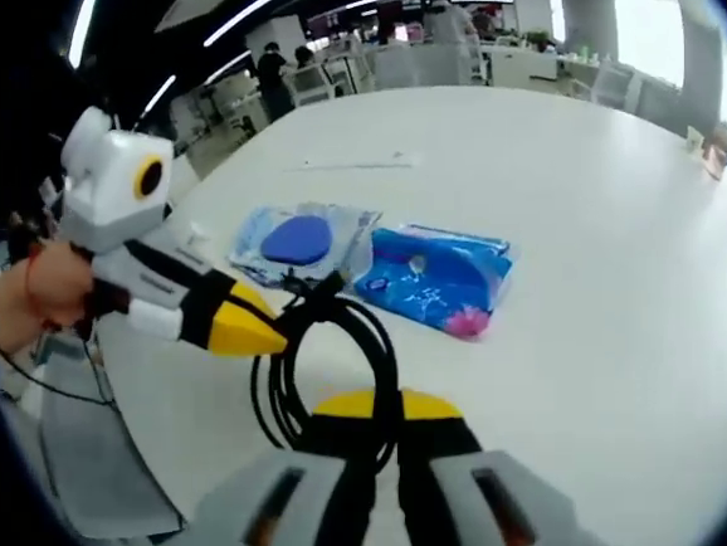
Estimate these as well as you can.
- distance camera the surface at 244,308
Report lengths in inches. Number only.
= 6.0
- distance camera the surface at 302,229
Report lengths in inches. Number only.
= 13.1
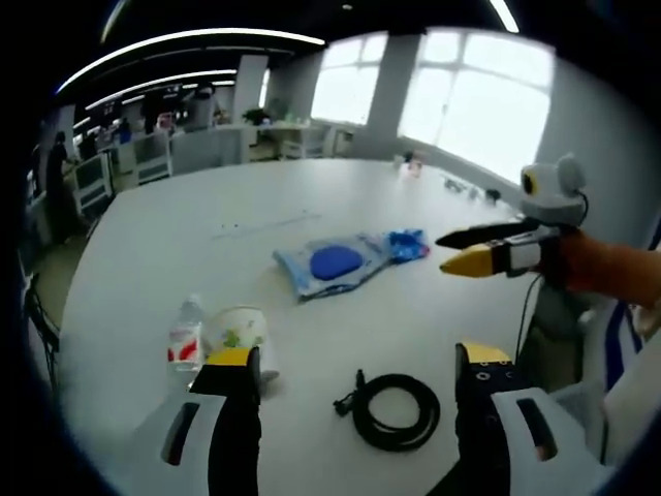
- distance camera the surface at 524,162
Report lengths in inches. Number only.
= 60.4
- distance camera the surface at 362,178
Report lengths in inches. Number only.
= 37.5
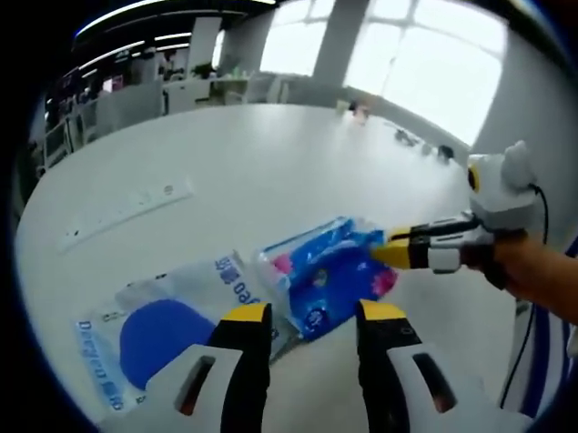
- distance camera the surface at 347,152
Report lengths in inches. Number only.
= 19.4
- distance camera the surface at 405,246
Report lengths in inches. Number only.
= 6.4
